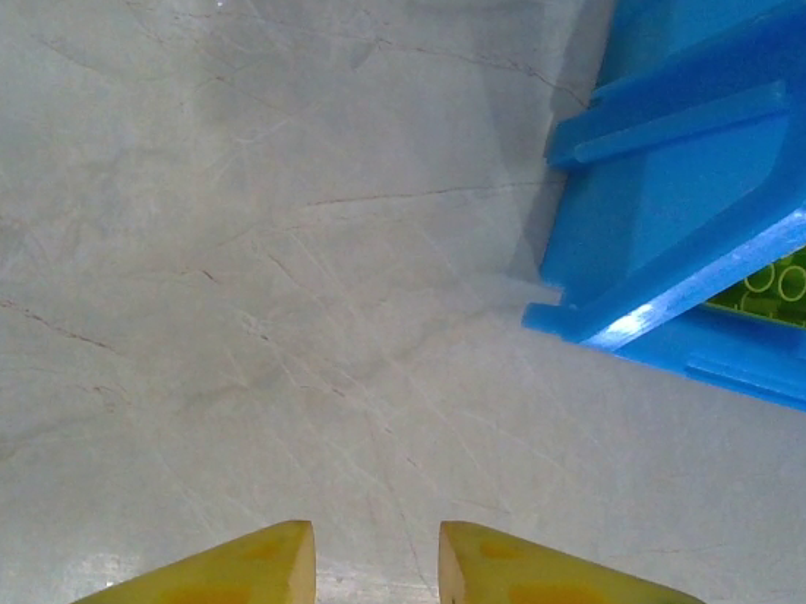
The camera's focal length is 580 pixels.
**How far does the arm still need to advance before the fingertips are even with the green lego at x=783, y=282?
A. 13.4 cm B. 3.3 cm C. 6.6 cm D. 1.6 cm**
A. 13.4 cm

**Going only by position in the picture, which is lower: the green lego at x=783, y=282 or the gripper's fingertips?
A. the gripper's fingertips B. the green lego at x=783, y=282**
A. the gripper's fingertips

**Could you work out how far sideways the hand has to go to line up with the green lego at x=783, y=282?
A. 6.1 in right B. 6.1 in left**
A. 6.1 in right

